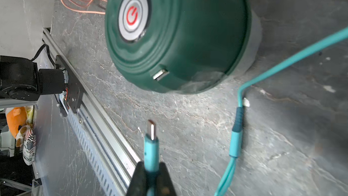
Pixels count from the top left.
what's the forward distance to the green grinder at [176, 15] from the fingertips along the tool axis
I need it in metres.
0.017 meters
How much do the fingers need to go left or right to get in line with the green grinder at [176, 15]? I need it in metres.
0.010 meters to the right
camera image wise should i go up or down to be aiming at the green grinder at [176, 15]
up
